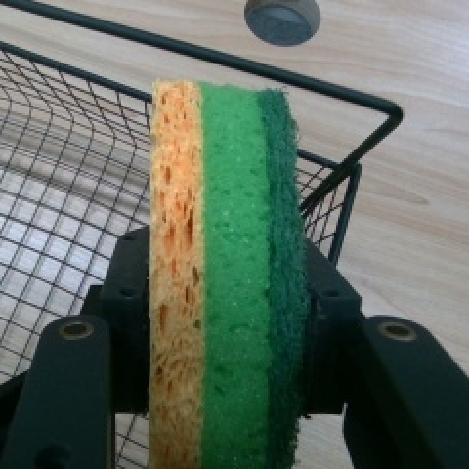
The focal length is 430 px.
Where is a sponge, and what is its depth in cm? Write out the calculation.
Position in the image: (227, 274)
Edges: (149, 274), (303, 274)
Apparent size = 303 - 149 = 154 px
Actual size: about 2.7 cm
Distance = focal length * actual size / apparent size = 430 * 2.7 / 154 = 7.5 cm
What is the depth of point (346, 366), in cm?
7.5
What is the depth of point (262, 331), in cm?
7.0
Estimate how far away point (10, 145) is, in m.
0.25
